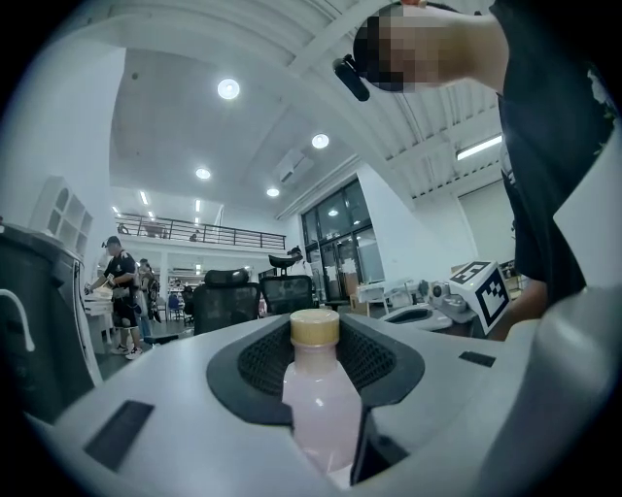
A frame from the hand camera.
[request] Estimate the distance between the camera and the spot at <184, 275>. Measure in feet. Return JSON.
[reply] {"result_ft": 15.8}
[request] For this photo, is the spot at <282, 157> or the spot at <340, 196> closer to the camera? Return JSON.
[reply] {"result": "spot at <282, 157>"}
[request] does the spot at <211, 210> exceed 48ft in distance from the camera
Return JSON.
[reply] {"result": false}
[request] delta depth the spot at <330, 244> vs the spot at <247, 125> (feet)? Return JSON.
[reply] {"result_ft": 8.1}
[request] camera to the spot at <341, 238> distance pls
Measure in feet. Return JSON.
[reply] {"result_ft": 18.5}
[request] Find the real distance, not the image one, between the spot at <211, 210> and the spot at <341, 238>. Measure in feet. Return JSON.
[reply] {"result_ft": 21.6}
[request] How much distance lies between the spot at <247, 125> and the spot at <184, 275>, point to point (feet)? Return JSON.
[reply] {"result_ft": 19.7}
